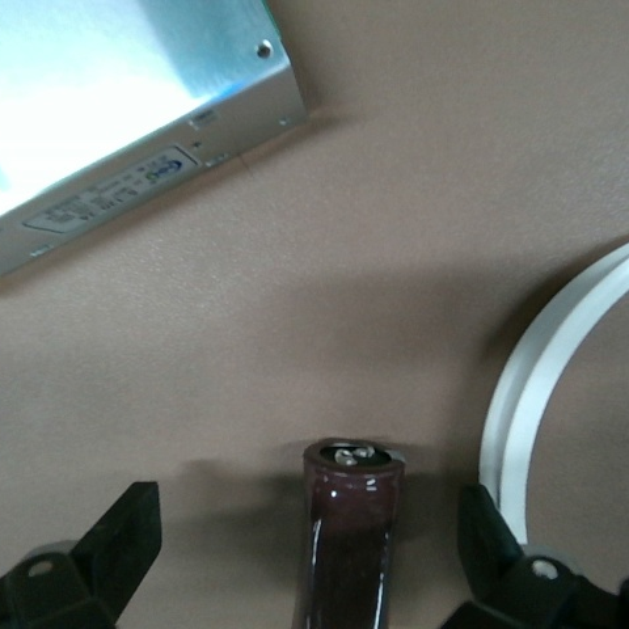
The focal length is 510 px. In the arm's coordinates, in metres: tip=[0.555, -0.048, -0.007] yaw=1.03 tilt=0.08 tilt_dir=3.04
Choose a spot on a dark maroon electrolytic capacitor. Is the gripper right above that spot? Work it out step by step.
Dark maroon electrolytic capacitor: pixel (350, 526)
Where the gripper would land: (309, 512)
Gap right in the picture ≈ 0.014 m
Gap up in the picture ≈ 0.006 m, after correcting for the viewing angle (in raw pixels, the point is below the landing spot)
Picture right, in the arm's axes = (cos(yaw), sin(yaw)) = (cos(1.03), sin(1.03)) = (0.515, 0.857)
Picture up, in the arm's axes = (-sin(yaw), cos(yaw)) = (-0.857, 0.515)
Move = gap right × picture right + gap up × picture up = 0.014 × (0.515, 0.857) + 0.006 × (-0.857, 0.515) = (0.002, 0.015) m
Target = tip + move = (0.555, -0.048) + (0.002, 0.015) = (0.557, -0.033) m
Distance to move = √(0.002² + 0.015²) = 0.015 m
Lined up (within 0.02 m)? 0.015 < 0.02, so yes
